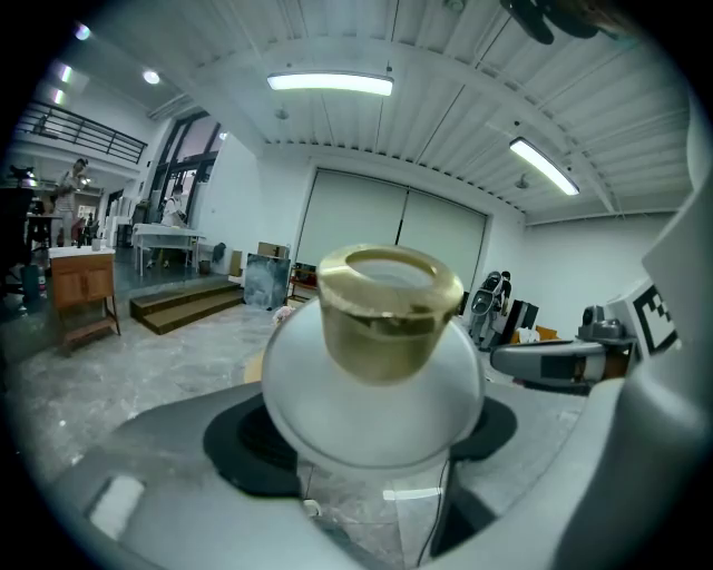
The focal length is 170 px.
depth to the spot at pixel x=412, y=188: 8.5 feet
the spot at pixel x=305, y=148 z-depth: 7.6 feet
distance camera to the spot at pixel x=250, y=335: 4.9 feet
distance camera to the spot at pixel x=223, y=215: 8.3 feet
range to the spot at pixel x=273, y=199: 8.2 feet
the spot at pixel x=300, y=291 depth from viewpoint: 8.9 feet
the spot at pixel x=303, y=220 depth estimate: 8.9 feet
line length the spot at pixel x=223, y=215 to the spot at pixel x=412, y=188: 11.5 feet
